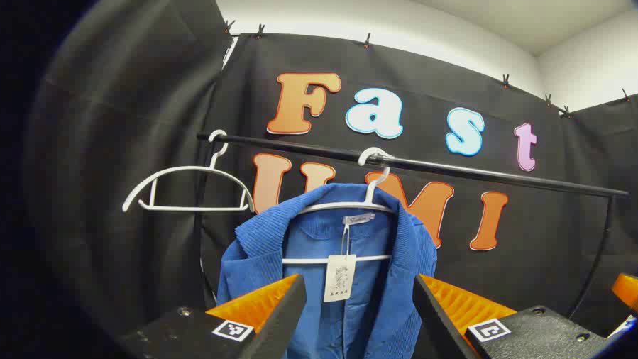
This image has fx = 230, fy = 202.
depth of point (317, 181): 83 cm.
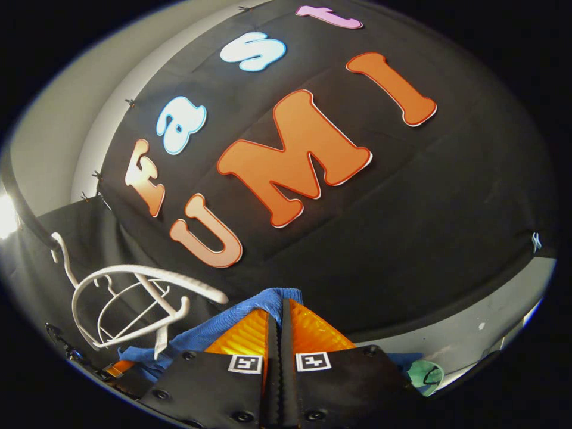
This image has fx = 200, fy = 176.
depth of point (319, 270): 64 cm.
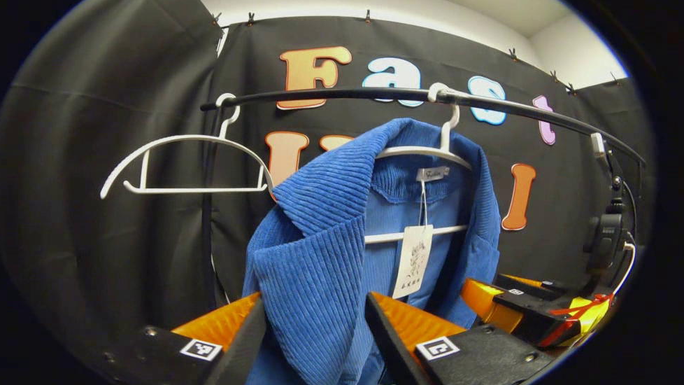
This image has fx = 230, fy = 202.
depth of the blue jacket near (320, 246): 12 cm.
